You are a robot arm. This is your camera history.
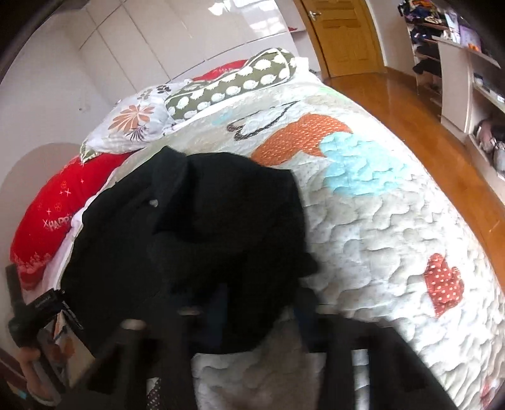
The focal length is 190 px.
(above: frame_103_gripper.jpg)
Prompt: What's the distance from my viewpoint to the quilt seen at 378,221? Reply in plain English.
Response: 4.7 in from the camera.

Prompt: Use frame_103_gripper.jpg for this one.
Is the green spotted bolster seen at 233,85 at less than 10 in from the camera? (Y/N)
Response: N.

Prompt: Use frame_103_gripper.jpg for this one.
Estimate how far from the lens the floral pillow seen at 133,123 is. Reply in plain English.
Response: It's 21.1 in away.

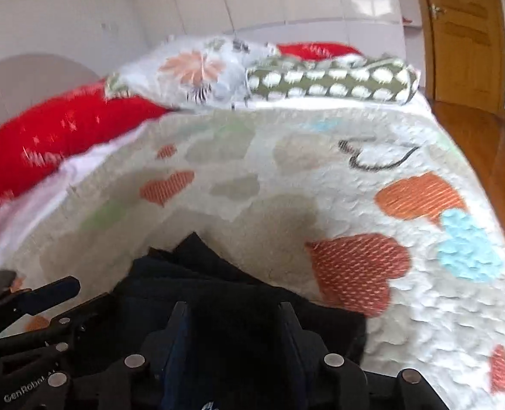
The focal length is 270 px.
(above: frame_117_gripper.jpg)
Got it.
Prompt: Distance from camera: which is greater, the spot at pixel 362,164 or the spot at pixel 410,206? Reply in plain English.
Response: The spot at pixel 362,164 is deeper.

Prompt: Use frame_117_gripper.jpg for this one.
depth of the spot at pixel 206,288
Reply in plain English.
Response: Around 6.6 in.

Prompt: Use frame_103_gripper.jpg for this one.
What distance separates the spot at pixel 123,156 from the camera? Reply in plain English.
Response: 24.6 in.

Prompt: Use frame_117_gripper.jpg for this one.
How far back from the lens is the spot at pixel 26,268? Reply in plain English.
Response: It's about 12.5 in away.

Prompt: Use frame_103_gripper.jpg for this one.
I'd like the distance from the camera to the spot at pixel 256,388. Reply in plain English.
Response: Maybe 3.3 in.

